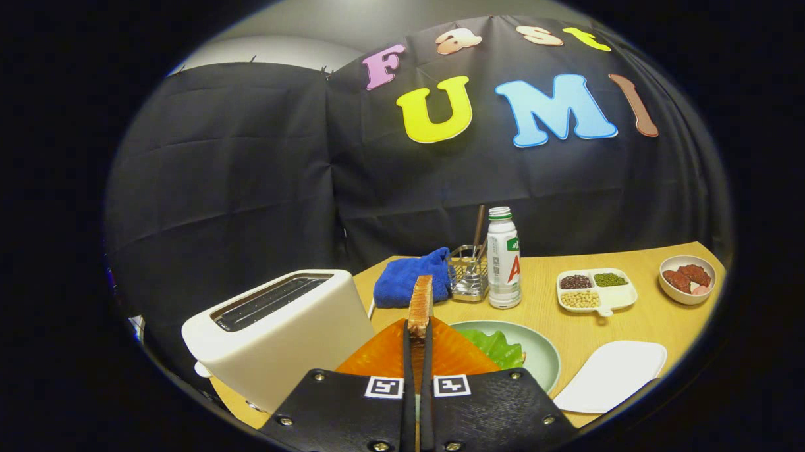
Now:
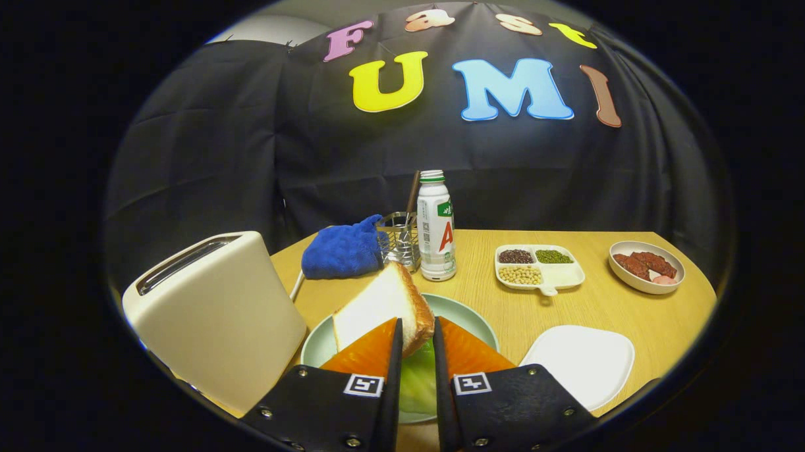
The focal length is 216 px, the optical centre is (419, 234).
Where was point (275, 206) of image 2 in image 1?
[336, 236]
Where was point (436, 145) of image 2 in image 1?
[492, 174]
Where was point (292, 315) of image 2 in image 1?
hidden
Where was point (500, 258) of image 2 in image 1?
[562, 284]
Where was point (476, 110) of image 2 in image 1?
[527, 136]
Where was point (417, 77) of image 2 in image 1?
[465, 105]
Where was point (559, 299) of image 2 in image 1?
[614, 319]
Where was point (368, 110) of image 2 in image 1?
[422, 141]
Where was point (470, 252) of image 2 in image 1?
[534, 280]
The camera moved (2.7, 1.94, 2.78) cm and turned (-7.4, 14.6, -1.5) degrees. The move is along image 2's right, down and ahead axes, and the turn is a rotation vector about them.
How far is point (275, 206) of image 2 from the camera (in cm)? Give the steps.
Same point in image 1: (336, 236)
Lens distortion: too large to triangulate
Estimated depth ≈ 91.5 cm
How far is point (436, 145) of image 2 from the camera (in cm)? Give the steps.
Same point in image 1: (492, 174)
Lens distortion: too large to triangulate
Estimated depth ≈ 63.6 cm
